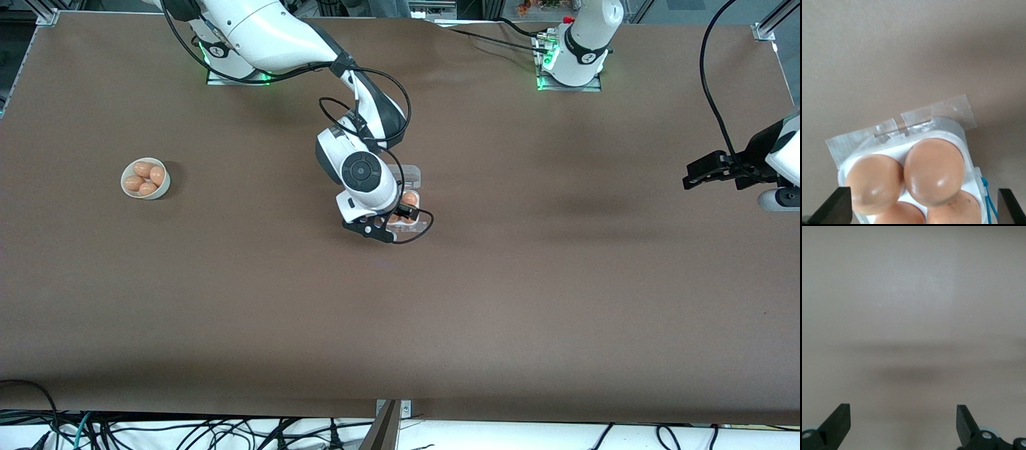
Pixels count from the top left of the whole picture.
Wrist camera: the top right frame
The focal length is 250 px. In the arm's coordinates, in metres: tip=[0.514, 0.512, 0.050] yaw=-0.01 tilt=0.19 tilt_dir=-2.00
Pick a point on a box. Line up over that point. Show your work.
Box: at (950, 126)
Going straight down, the gripper lands at: (926, 194)
Offset right in the picture ≈ 0.015 m
Offset up in the picture ≈ 0.030 m
Picture right, in the arm's axes = (cos(yaw), sin(yaw)) = (cos(-0.01), sin(-0.01)) = (1.000, -0.010)
Picture up, in the arm's axes = (-sin(yaw), cos(yaw)) = (0.010, 1.000)
Move = offset right × picture right + offset up × picture up = 0.015 × (1.000, -0.010) + 0.030 × (0.010, 1.000) = (0.015, 0.030) m
New position = tip + move = (0.514, 0.512) + (0.015, 0.030) = (0.529, 0.542) m
Distance to move = √(0.015² + 0.030²) = 0.034 m
Lined up already (within 0.02 m)? 0.034 ≥ 0.02, so no
